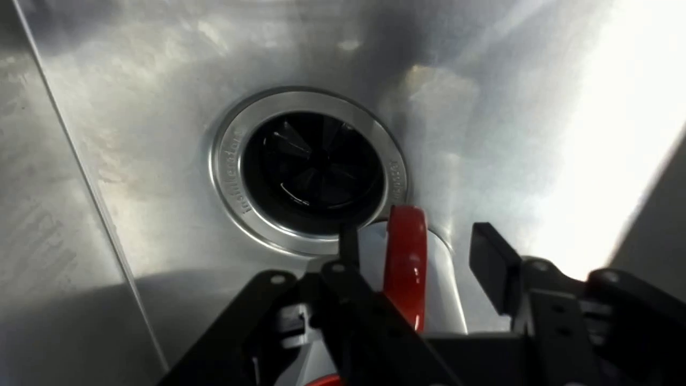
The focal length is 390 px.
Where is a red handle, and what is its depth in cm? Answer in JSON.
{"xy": [405, 250], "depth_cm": 15.4}
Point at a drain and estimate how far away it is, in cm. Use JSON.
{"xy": [308, 168], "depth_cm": 26.1}
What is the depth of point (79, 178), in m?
0.237
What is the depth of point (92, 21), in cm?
18.9
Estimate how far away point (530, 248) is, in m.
0.237
